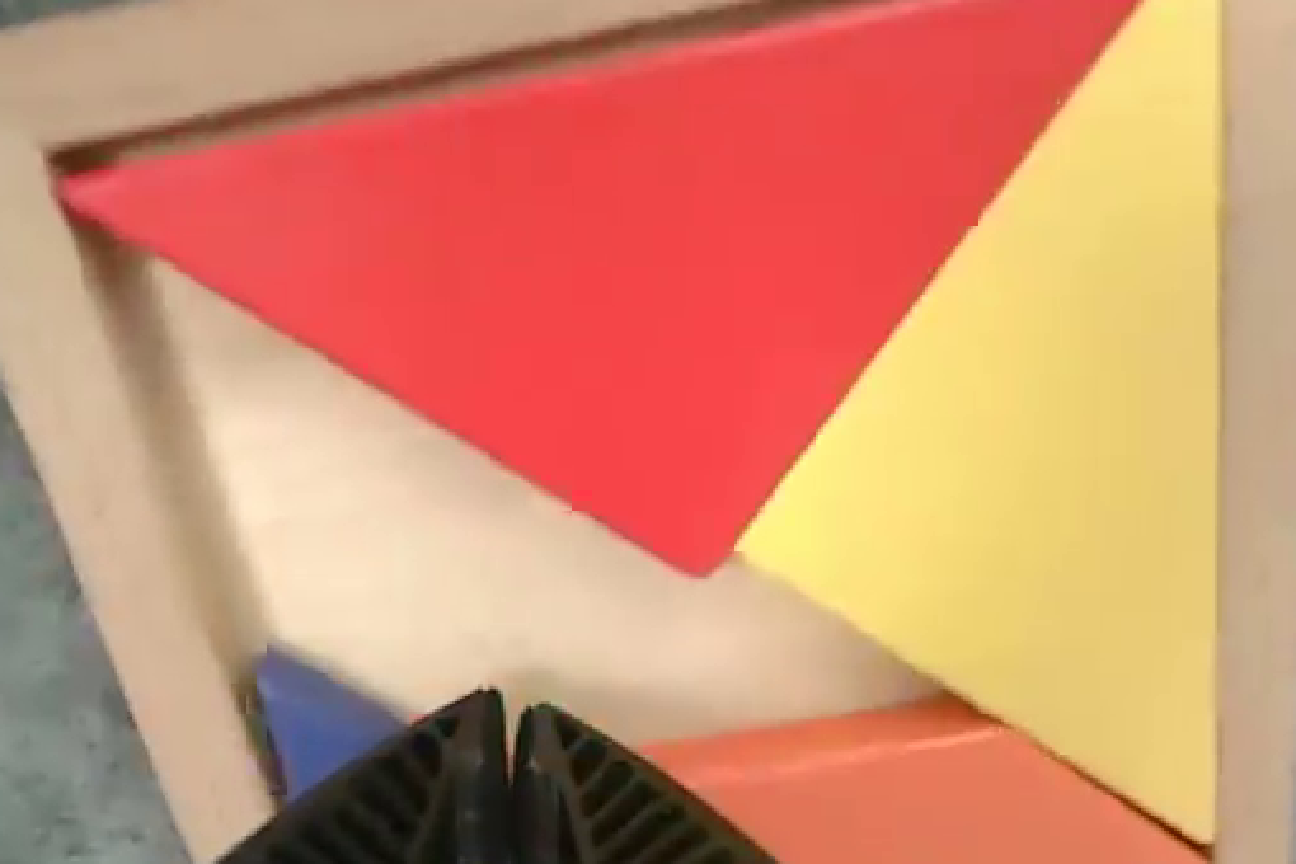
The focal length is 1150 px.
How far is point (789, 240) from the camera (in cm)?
10.5
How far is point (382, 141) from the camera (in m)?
0.101
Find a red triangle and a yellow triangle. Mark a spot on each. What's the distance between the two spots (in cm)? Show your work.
Red triangle: at (626, 270), depth: about 10.5 cm
Yellow triangle: at (997, 506), depth: about 11.5 cm
Difference across the image: about 4.3 cm
Depth difference = 11.5 - 10.5 = 1.0 cm
Distance = sqrt(difference across the image^2 + depth difference^2) = sqrt(4.3^2 + 1.0^2) = 4.4 cm
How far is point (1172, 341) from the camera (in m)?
0.110
